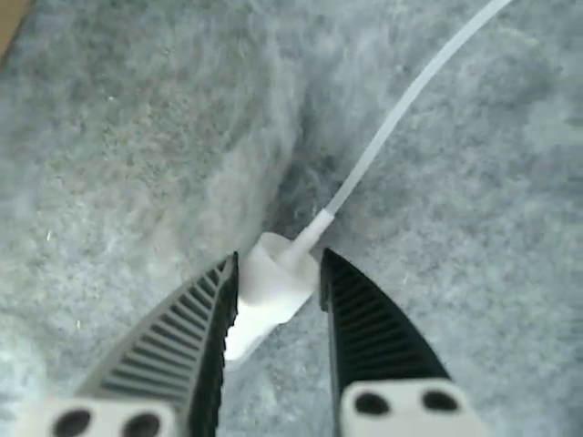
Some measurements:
Query: Okay, the thin dip tube seen at (409, 90) versus the point at (78, 336): which one's closer to the camera?
Result: the thin dip tube seen at (409, 90)
Query: What's the length of the vector from the thin dip tube seen at (409, 90) to the point at (146, 27)?
Result: ~0.080 metres
Query: the depth at the point at (412, 391)?
Result: ~0.077 metres
Query: So how far away from us is the point at (271, 248) in this picture?
Result: ~0.126 metres
Query: For the log: distance between the point at (43, 203) and the point at (78, 336)?
Result: ~0.049 metres
